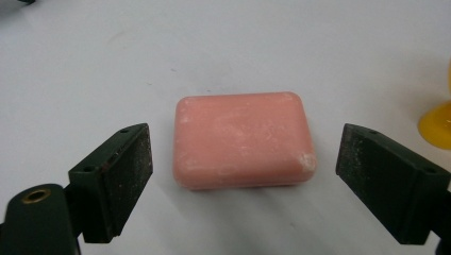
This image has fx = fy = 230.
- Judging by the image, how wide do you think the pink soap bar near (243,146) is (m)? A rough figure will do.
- Just about 0.07 m.
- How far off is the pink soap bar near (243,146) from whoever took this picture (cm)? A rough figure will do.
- It's about 12 cm away.
